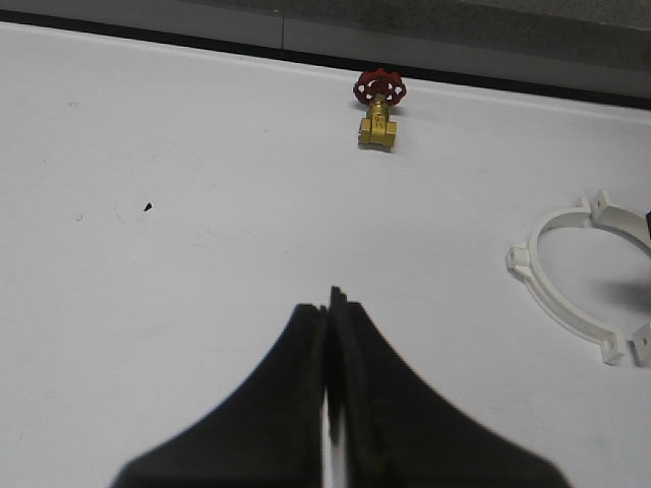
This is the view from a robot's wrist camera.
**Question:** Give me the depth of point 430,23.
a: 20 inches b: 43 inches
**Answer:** a

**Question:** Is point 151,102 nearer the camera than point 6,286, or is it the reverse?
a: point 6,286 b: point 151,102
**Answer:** a

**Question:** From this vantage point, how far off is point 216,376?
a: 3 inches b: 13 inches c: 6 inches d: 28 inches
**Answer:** b

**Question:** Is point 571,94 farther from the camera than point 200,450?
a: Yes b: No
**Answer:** a

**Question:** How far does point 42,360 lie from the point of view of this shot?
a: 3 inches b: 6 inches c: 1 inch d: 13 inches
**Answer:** d

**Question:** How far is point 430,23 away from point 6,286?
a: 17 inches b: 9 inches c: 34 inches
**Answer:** a

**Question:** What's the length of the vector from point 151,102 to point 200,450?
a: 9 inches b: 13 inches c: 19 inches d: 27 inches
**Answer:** c

